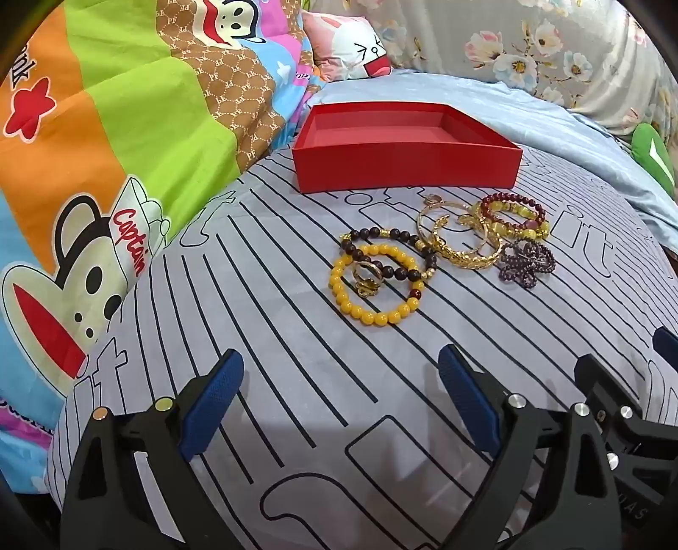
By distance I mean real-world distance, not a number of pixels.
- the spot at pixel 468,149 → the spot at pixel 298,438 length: 26.5 cm
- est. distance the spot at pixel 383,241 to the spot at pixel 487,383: 13.7 cm
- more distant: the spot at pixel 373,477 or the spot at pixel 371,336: the spot at pixel 371,336
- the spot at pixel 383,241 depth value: 19.5 cm
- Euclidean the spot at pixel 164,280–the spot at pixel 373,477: 20.6 cm
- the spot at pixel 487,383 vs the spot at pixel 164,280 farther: the spot at pixel 164,280
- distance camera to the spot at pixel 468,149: 20.7 cm
